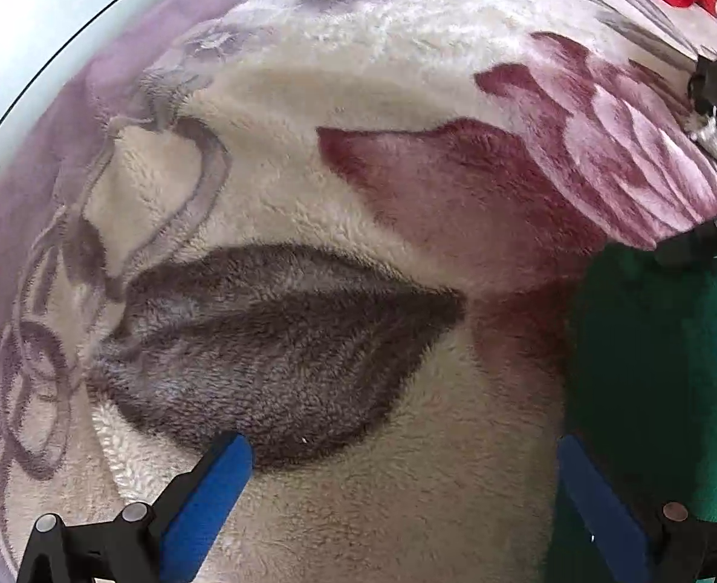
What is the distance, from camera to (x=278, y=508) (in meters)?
0.144

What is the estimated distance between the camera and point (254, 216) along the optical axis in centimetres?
19.6

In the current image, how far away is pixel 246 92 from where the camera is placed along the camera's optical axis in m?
0.238

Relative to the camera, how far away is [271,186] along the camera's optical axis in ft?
0.663

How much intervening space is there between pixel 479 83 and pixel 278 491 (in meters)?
0.279

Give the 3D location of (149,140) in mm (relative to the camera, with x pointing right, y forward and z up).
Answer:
(-161, 232, 116)

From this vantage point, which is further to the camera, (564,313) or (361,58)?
(361,58)

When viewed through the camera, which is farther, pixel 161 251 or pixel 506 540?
pixel 161 251

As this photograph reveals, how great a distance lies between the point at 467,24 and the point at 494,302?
26.3cm

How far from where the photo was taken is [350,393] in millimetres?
160

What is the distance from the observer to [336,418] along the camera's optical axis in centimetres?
15.7

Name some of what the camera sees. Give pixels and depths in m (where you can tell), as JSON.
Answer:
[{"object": "floral fleece blanket", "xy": [340, 202], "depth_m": 0.194}, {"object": "white cabinet", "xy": [51, 14]}, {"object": "folded green garment", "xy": [715, 396]}]

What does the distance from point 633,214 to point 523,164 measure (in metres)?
0.081

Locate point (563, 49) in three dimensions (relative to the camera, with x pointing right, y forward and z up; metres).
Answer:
(0.177, 0.247, 0.230)

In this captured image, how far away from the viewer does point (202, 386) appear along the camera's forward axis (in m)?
0.165

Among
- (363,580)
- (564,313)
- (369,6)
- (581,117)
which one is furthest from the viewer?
(369,6)

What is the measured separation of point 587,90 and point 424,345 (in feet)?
0.827

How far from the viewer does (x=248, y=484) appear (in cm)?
14.8
